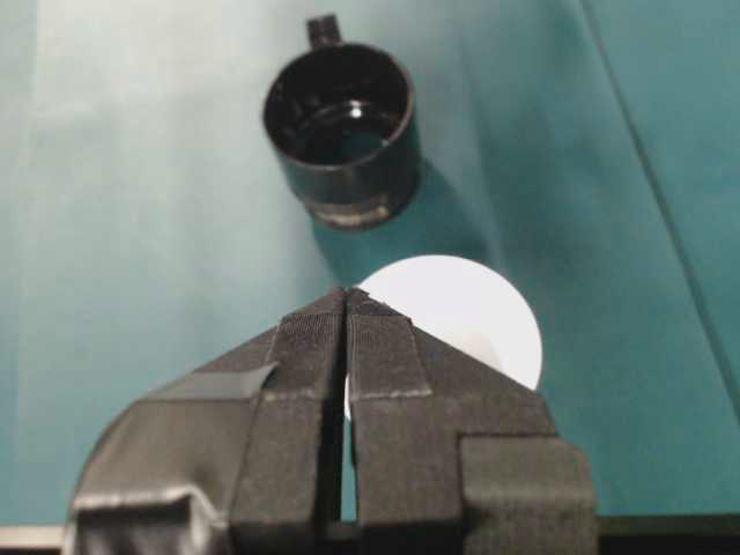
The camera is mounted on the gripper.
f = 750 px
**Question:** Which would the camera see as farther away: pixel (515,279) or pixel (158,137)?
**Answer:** pixel (158,137)

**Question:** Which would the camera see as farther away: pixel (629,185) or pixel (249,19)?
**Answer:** pixel (249,19)

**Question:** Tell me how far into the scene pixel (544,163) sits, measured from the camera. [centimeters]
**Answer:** 38.9 cm

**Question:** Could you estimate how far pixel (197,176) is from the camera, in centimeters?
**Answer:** 41.8 cm

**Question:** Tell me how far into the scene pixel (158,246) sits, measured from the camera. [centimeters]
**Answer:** 40.3 cm

